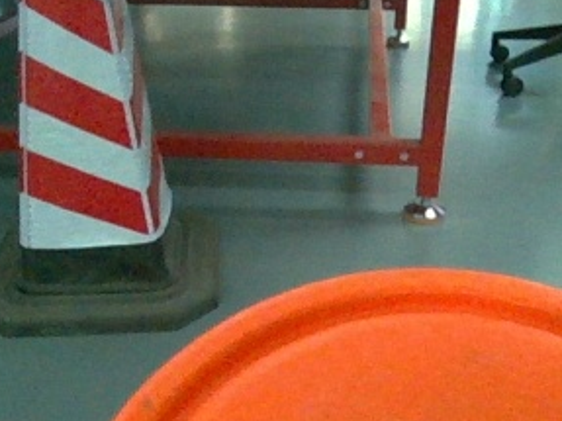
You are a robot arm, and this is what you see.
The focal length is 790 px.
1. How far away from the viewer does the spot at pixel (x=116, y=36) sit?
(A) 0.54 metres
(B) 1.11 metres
(B) 1.11 metres
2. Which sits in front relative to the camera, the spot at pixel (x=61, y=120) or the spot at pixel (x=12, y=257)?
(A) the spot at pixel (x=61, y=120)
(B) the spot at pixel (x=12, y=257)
(A) the spot at pixel (x=61, y=120)
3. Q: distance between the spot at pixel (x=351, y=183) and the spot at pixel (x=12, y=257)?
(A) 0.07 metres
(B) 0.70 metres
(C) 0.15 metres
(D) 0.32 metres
(B) 0.70 metres
